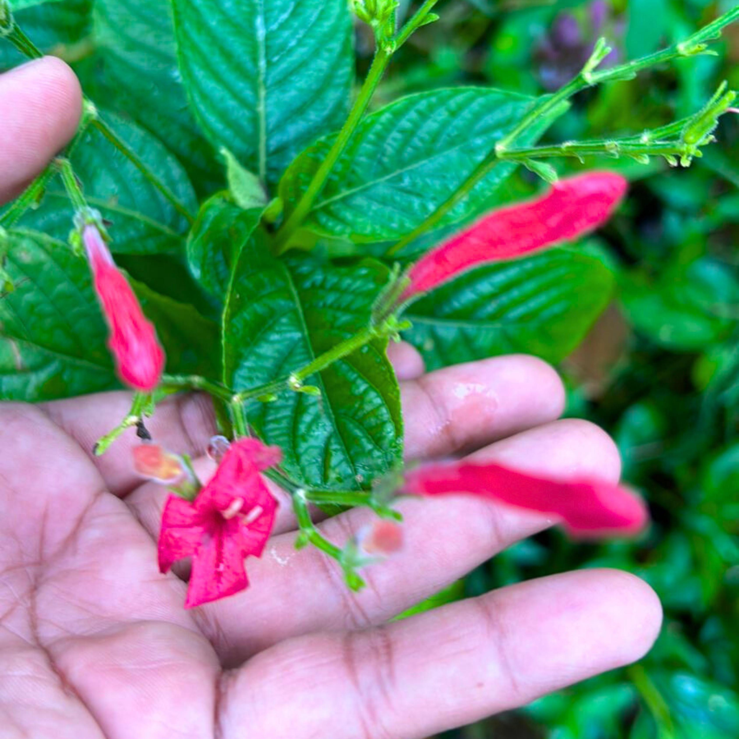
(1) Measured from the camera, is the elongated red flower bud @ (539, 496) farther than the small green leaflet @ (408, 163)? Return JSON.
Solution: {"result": false}
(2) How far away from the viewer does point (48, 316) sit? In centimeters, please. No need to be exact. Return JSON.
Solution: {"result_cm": 22}
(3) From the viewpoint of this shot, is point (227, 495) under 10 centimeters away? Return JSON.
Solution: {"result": false}
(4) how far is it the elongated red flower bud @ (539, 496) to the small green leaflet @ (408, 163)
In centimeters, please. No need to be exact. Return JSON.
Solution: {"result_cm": 7}
